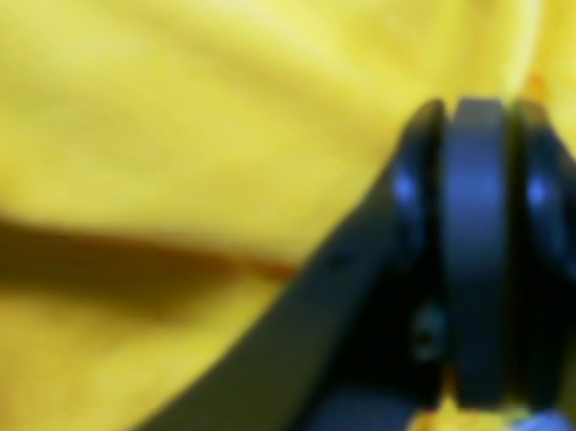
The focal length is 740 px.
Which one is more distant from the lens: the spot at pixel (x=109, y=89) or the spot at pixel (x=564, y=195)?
The spot at pixel (x=109, y=89)

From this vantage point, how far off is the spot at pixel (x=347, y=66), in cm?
14.5 cm

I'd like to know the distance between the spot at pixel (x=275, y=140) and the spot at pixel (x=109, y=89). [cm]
3.0 cm

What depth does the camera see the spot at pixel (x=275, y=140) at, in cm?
14.7 cm

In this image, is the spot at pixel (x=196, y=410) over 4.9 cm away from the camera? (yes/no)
Yes

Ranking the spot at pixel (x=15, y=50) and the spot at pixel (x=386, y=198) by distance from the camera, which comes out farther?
The spot at pixel (x=15, y=50)

